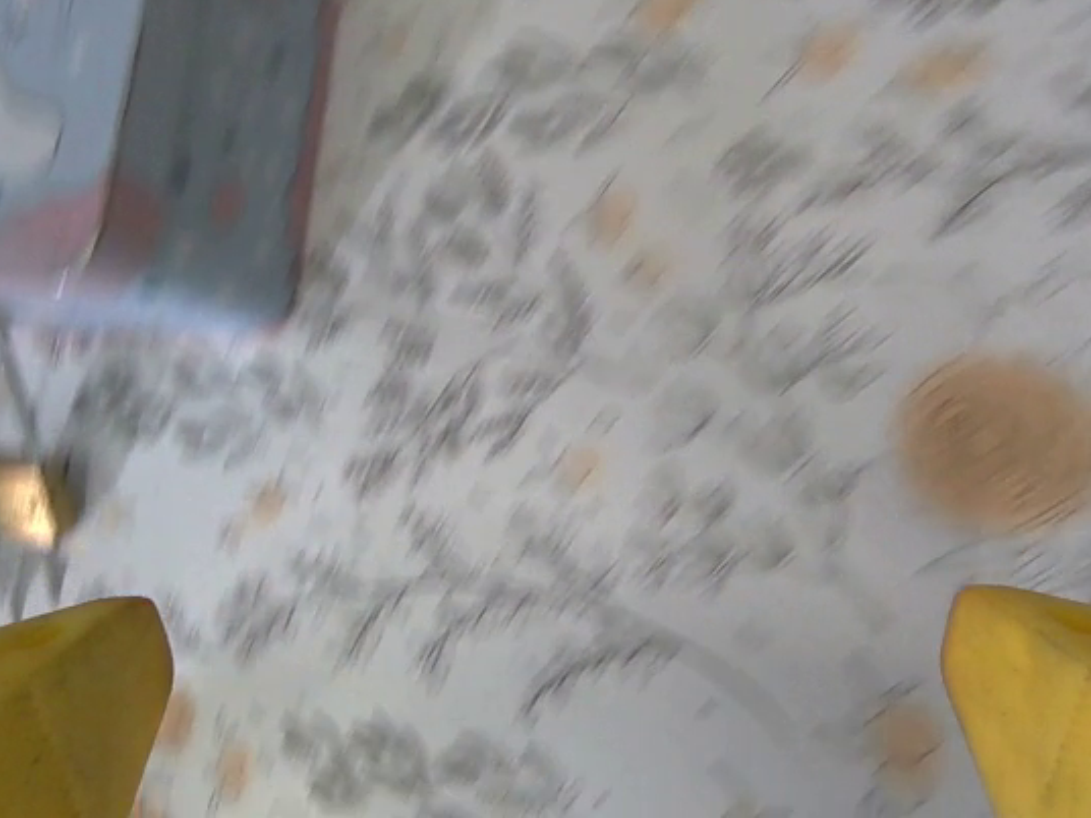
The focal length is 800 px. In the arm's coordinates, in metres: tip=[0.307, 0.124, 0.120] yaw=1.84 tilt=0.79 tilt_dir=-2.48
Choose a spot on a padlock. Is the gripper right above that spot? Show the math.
Padlock: pixel (23, 501)
Spot straight below the gripper: (712, 589)
Offset right in the image ≈ -0.213 m
Offset up in the image ≈ 0.027 m
Image right, in the arm's axes = (cos(yaw), sin(yaw)) = (cos(1.84), sin(1.84)) = (-0.266, 0.964)
Image up, in the arm's axes = (-sin(yaw), cos(yaw)) = (-0.964, -0.266)
Move = offset right · image right + offset up · image up = -0.213 · (-0.266, 0.964) + 0.027 · (-0.964, -0.266) = (0.031, -0.213) m
Target = tip + move = (0.307, 0.124) + (0.031, -0.213) = (0.338, -0.089) m
Length of the move = √(0.031² + (-0.213)²) = 0.215 m
Lined up (within 0.02 m)? 0.215 ≥ 0.02, so no
